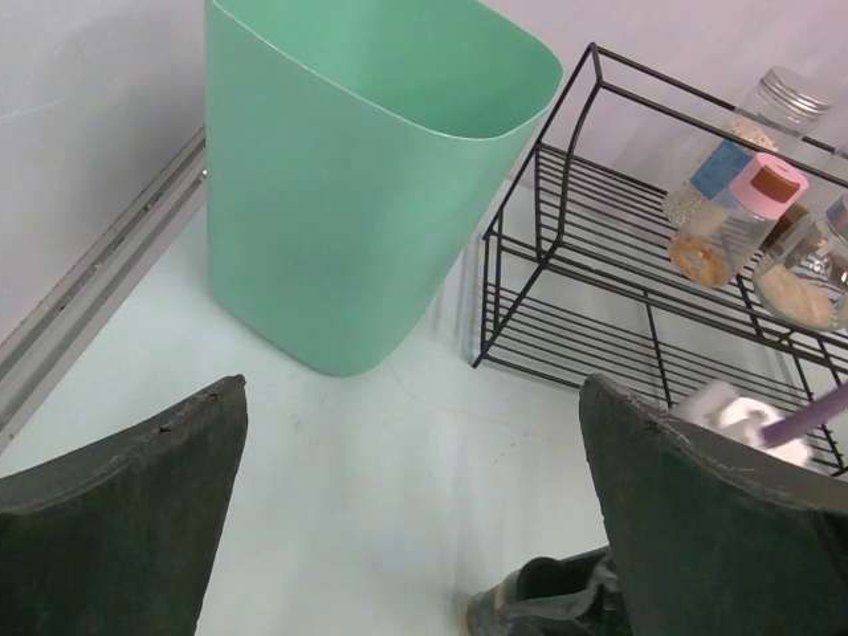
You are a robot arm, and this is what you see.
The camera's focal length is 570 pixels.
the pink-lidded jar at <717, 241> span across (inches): 2
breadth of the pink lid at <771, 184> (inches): 2
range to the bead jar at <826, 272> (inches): 19
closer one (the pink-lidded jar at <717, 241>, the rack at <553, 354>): pink-lidded jar
